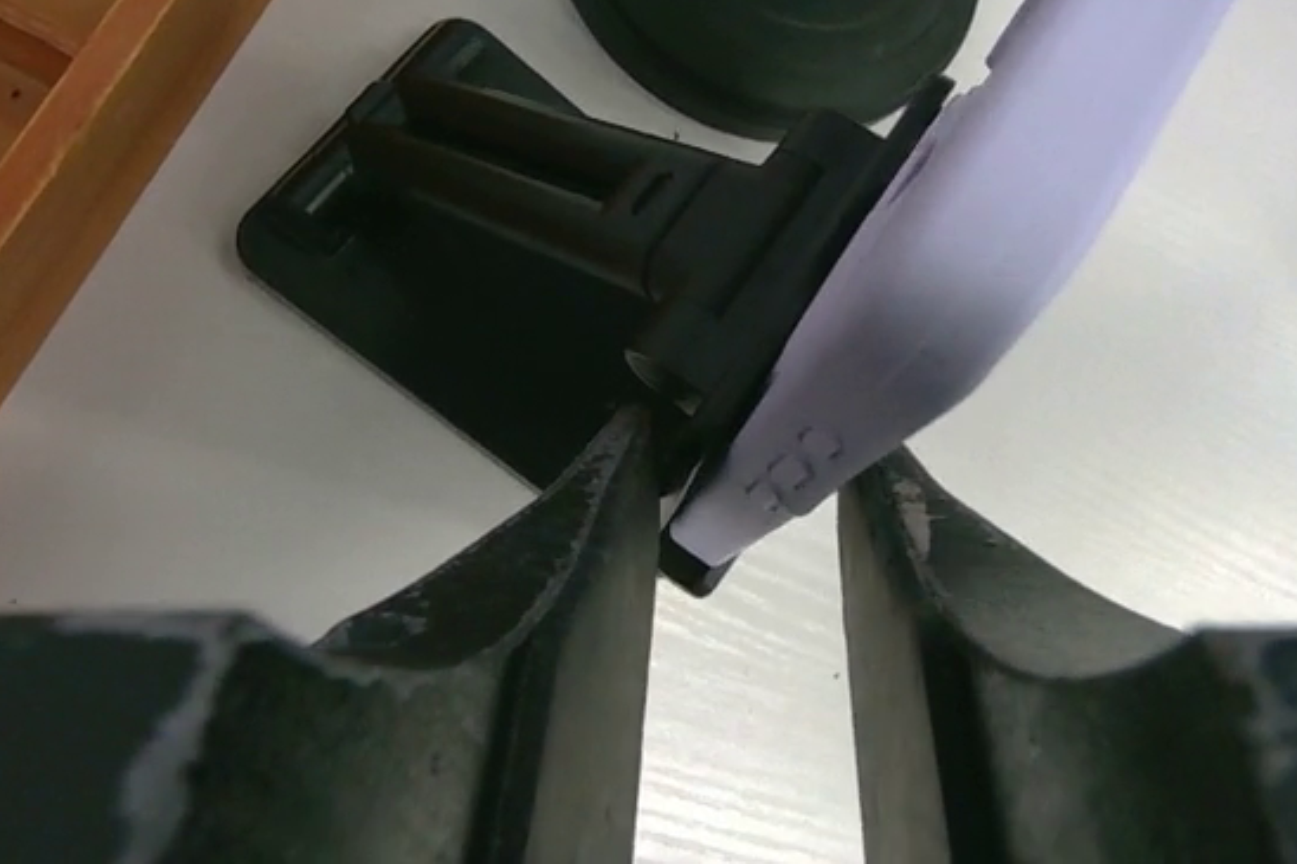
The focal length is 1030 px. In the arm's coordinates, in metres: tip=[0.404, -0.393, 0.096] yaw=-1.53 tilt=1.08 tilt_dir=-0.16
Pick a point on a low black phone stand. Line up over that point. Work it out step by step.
Low black phone stand: at (427, 249)
Going straight down, the gripper lands at: (622, 439)
Error right in the image ~ -0.043 m
Error up in the image ~ 0.038 m
Image right, in the arm's axes = (cos(yaw), sin(yaw)) = (cos(-1.53), sin(-1.53)) = (0.041, -0.999)
Image up, in the arm's axes = (-sin(yaw), cos(yaw)) = (0.999, 0.041)
Move = error right * image right + error up * image up = -0.043 * (0.041, -0.999) + 0.038 * (0.999, 0.041) = (0.036, 0.045) m
Target = tip + move = (0.404, -0.393) + (0.036, 0.045) = (0.440, -0.348) m
Length of the move = sqrt(0.036**2 + 0.045**2) = 0.058 m
Lined up before moving (within 0.02 m)? 0.058 >= 0.02, so no
